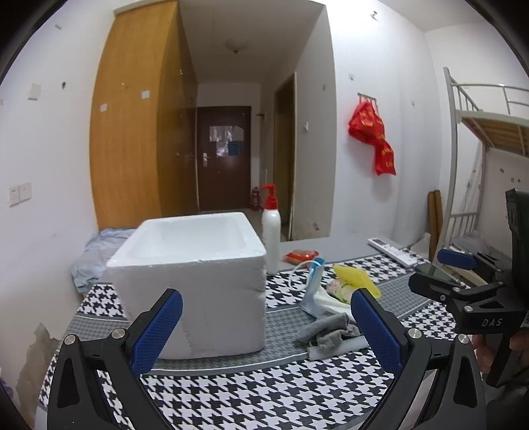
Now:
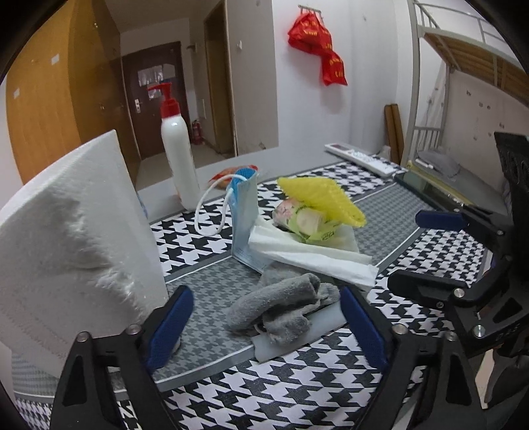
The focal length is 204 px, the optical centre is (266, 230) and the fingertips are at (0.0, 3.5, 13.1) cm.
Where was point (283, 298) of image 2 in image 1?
[330, 323]
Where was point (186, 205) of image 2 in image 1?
[269, 270]
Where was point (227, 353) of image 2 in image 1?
[292, 354]
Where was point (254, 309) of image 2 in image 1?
[313, 329]
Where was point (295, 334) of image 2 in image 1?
[334, 343]
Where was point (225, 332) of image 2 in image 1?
[292, 344]
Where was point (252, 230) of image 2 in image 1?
[316, 293]
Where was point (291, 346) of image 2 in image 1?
[329, 352]
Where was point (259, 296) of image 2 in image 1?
[316, 323]
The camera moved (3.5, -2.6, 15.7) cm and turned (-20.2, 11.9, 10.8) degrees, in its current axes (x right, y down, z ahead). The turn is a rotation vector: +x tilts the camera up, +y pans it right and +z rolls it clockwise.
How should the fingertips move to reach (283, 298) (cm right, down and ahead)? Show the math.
Same point in image 1: (330, 323)
Lens distortion: too large to triangulate
Depth: about 12.8 cm
Right of the camera: about 1.1 cm
Down from the camera: about 4.5 cm
Offset = (right, down, depth) - fingertips = (1.1, 4.5, 12.8) - (0.0, 3.5, 13.1) = (1.1, 1.0, -0.3) cm
Would closing now pinch that exact spot? yes
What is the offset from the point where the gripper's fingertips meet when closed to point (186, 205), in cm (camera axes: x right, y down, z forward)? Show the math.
Same point in image 1: (269, 270)
Lens distortion: too large to triangulate
Depth: about 29.3 cm
Right of the camera: about -12.1 cm
Down from the camera: about -3.8 cm
Offset = (right, down, depth) - fingertips = (-12.1, -3.8, 29.3) - (0.0, 3.5, 13.1) = (-12.1, -7.3, 16.2) cm
Would closing now pinch that exact spot? no
